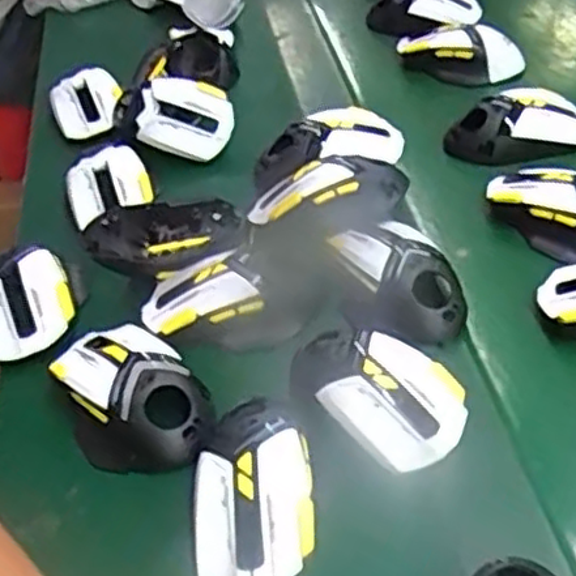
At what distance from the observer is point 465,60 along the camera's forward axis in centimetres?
76.2

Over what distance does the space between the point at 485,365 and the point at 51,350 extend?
278mm

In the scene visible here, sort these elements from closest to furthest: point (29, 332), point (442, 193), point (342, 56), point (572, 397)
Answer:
point (572, 397) → point (29, 332) → point (442, 193) → point (342, 56)

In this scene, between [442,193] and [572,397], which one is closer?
[572,397]

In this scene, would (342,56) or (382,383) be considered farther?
(342,56)

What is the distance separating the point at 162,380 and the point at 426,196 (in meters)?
0.296

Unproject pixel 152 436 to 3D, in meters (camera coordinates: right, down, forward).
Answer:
(-0.076, 0.084, 0.472)

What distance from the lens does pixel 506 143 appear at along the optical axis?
64.9 centimetres

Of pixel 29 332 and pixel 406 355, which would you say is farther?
pixel 29 332

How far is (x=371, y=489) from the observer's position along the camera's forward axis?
0.467 metres

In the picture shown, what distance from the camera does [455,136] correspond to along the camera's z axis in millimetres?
680

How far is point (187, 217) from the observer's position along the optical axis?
2.010ft

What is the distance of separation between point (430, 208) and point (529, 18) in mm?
356

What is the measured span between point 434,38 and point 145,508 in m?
0.527

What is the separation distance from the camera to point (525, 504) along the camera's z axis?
1.448ft

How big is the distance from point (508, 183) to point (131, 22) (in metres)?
0.558

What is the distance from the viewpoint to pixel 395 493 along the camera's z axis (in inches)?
18.27

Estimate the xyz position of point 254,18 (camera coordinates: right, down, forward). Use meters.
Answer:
(-0.038, -0.306, 0.919)

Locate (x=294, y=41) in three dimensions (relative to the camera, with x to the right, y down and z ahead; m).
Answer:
(0.007, -0.271, 0.884)

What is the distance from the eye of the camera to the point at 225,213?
616mm

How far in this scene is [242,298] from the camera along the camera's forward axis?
0.522 m

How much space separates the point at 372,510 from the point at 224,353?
14.4cm

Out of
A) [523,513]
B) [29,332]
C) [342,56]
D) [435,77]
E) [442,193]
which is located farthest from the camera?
[342,56]
